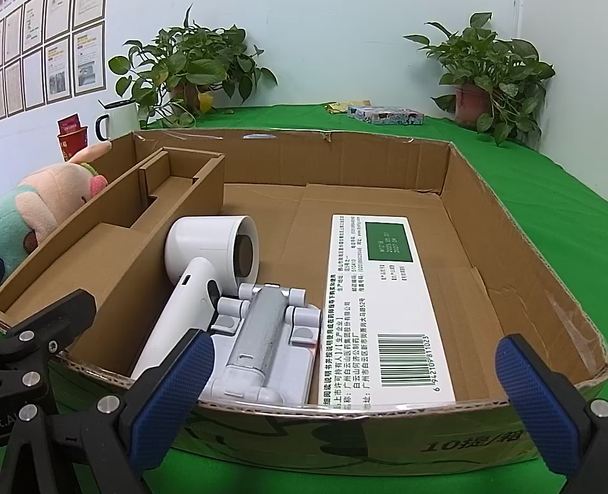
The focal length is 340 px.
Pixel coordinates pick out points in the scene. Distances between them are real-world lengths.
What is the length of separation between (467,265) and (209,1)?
121.1 centimetres

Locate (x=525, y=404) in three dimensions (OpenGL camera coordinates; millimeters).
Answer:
(61, -46, -73)

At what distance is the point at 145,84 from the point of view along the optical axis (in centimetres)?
86.9

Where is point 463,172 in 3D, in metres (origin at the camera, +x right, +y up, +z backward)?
(0.163, 0.077, -0.312)

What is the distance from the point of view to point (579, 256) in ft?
0.96

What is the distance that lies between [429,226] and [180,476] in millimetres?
310

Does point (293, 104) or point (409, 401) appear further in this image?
point (293, 104)

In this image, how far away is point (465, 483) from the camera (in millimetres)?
122

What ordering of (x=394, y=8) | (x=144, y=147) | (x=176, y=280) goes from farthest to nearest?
(x=394, y=8), (x=144, y=147), (x=176, y=280)

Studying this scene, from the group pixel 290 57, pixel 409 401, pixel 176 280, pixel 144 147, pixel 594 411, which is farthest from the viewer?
pixel 290 57

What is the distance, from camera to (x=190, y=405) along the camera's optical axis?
3.65 inches

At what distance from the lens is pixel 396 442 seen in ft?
0.34

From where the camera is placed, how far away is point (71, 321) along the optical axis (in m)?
0.12

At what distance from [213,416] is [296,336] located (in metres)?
0.09

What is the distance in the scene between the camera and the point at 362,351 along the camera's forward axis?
0.510 ft

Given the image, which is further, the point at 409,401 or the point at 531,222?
the point at 531,222

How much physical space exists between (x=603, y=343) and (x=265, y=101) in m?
1.18

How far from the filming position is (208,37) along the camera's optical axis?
34.09 inches

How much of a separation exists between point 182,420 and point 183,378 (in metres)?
0.01

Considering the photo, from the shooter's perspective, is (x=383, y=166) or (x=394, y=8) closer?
(x=383, y=166)

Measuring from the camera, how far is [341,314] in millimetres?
178

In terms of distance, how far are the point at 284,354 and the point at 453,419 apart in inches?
4.17

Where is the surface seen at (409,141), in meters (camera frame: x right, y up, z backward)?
(0.125, 0.127, -0.373)
